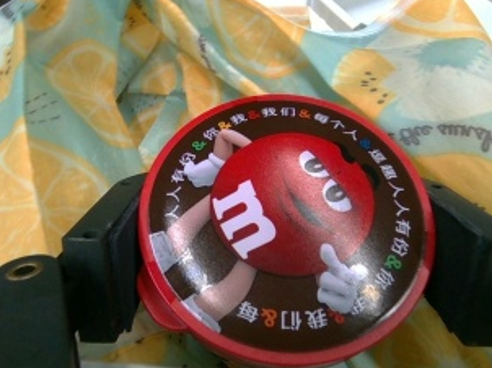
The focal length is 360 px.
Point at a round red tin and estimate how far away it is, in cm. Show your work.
Location: (285, 232)
Endpoints: (140, 232), (432, 232)
Apparent size = 432 - 140 = 292 px
Real size ≈ 5.4 cm
Distance = focal length · real size / apparent size = 360 · 5.4 / 292 = 6.7 cm
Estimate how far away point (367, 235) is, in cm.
6.5
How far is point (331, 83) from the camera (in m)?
0.108
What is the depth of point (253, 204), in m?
0.067
